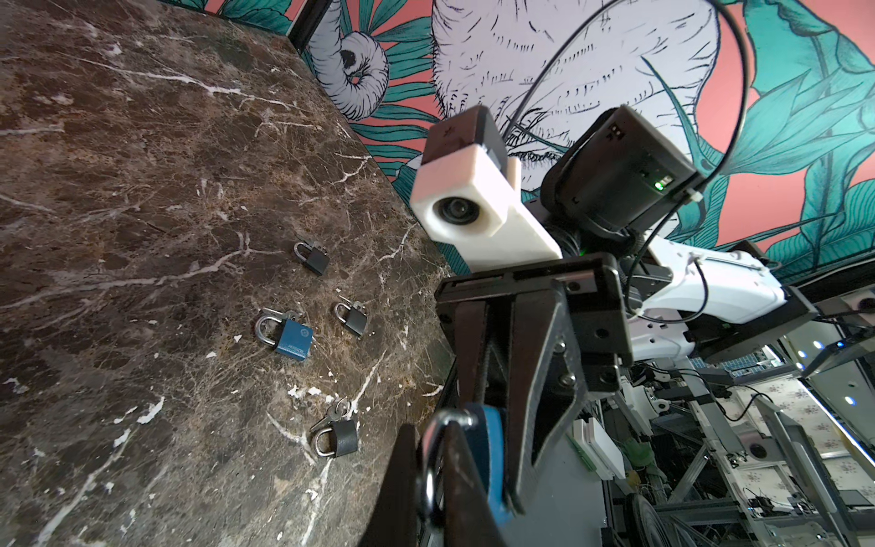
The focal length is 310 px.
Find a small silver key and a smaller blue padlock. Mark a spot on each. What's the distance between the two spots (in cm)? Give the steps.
Small silver key: at (338, 411), depth ≈ 36.4 cm
Smaller blue padlock: at (296, 335), depth ≈ 35.5 cm
Gap in the image plane ≈ 9.8 cm
Depth gap = 36.4 - 35.5 = 0.9 cm
Total distance = √(gap in the image plane² + depth gap²) = √(9.8² + 0.9²) = 9.8 cm
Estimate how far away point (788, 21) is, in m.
0.46
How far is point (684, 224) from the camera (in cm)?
60.2
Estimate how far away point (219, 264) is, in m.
0.34
